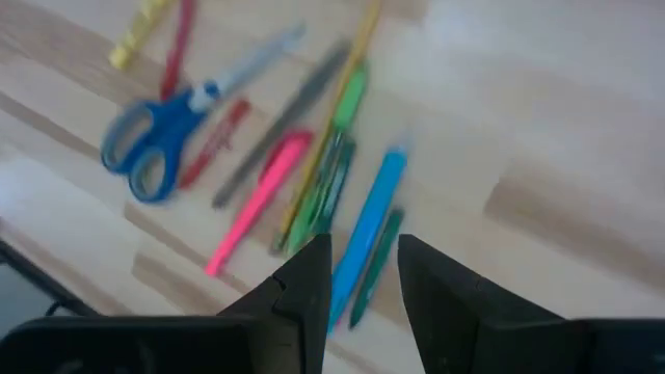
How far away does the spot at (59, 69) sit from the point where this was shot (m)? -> About 0.301 metres.
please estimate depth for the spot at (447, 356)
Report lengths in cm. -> About 7.1 centimetres.
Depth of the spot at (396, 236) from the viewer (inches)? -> About 8.6 inches.
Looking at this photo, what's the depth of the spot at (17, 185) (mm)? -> About 332 millimetres.
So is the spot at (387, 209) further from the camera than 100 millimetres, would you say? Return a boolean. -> True
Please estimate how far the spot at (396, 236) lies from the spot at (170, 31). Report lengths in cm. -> About 23.0 centimetres.
